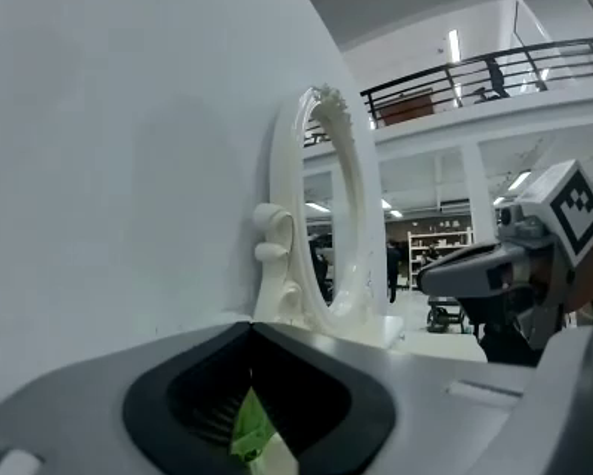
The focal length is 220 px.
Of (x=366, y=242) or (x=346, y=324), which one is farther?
(x=366, y=242)

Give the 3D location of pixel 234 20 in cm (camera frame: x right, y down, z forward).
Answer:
(-12.4, -52.5, 38.4)

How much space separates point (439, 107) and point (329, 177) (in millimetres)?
3245

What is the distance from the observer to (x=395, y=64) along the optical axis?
3575 millimetres

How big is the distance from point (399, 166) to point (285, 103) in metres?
3.410

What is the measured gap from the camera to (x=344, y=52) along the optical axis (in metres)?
3.754

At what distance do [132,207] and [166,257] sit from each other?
81mm

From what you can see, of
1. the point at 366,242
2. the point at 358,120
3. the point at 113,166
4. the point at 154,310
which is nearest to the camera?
the point at 113,166

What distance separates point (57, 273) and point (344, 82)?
137.4 centimetres

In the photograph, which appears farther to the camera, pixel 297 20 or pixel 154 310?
pixel 297 20

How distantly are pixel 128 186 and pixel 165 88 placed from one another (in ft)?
0.558

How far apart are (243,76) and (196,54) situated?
0.123 meters

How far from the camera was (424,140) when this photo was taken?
275.1 centimetres

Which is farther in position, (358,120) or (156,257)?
(358,120)

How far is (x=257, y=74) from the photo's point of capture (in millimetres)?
439

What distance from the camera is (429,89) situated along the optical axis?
2799 millimetres

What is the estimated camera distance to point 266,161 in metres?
0.448

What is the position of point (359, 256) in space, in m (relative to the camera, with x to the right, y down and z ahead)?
(0.233, 0.069, 0.838)

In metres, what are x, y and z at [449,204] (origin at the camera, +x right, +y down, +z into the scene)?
(4.393, -0.855, 5.956)

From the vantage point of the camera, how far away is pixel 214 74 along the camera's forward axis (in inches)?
13.18

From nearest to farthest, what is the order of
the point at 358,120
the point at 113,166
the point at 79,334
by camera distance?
1. the point at 79,334
2. the point at 113,166
3. the point at 358,120

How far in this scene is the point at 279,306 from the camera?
381mm

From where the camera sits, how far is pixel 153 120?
0.805 ft
